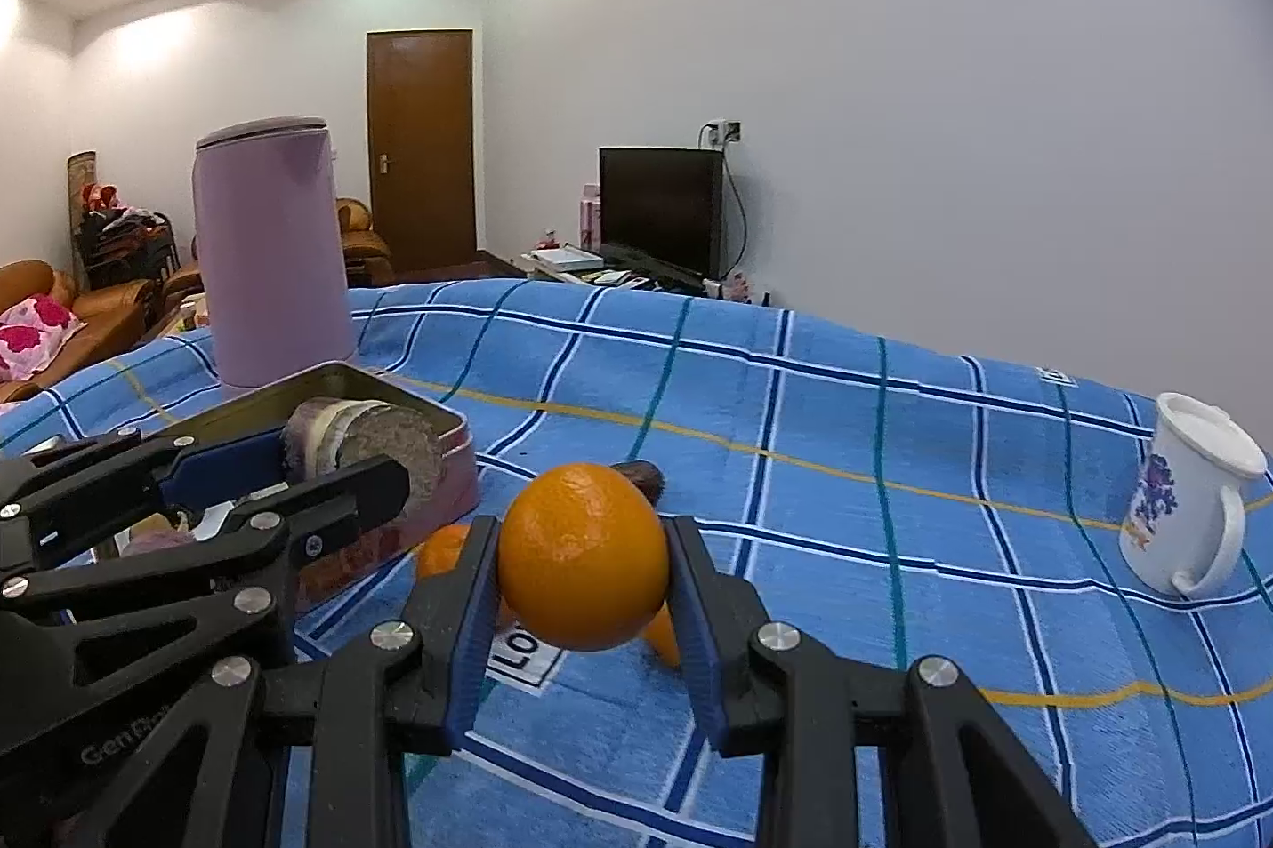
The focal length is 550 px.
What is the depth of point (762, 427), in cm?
34.8
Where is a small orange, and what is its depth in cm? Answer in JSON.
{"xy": [437, 555], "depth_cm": 20.3}
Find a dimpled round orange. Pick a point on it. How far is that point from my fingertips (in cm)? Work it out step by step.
Where the fingertips would meet: pixel (585, 541), depth ≈ 12.9 cm
Dimpled round orange: pixel (580, 539), depth ≈ 10.1 cm
Ahead = object depth − fingertip depth = 10.1 − 12.9 = -2.8 cm
Right of the fingertips ≈ -0.1 cm
Down from the fingertips ≈ -0.9 cm
Straight-line distance = √(ahead² + right² + down²) = √((-2.8)² + (-0.1)² + (-0.9)²) = 2.9 cm
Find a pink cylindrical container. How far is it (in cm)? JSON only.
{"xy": [263, 189], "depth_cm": 34.6}
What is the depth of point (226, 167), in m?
0.330
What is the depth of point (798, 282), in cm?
159.3
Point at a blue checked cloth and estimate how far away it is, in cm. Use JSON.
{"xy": [906, 502], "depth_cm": 27.5}
